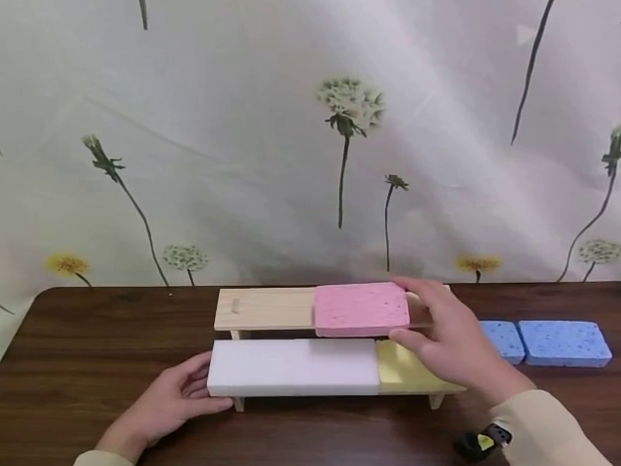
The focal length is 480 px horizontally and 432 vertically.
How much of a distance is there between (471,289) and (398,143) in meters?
0.369

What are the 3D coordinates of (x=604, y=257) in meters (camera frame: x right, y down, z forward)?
(0.442, 0.042, 0.725)

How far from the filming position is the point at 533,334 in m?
0.656

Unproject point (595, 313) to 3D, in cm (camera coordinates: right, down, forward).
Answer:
(42.0, 13.3, 70.1)

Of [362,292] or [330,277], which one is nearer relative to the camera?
[362,292]

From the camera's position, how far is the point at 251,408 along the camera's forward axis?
0.586m

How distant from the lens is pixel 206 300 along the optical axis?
74.0 centimetres

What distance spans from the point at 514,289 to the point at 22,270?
0.751m

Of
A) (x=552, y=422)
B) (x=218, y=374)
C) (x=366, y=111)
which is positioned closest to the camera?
(x=552, y=422)

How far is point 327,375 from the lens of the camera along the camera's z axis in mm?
555

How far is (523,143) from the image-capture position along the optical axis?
1.886ft

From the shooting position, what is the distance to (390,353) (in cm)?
56.7

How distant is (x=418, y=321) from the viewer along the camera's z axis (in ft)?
1.804

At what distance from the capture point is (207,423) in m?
0.572

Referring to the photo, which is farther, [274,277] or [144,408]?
[274,277]

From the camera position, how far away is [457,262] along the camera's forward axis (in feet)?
2.353

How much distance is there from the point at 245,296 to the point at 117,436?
226 millimetres

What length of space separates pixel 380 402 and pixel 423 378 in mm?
75

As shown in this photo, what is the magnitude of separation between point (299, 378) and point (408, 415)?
0.153m

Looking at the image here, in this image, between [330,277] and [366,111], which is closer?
[366,111]

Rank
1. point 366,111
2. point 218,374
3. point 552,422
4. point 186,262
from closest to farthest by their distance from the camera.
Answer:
point 552,422, point 366,111, point 218,374, point 186,262

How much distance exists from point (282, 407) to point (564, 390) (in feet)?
1.212

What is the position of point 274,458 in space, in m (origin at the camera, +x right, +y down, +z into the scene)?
(-0.042, 0.297, 0.537)
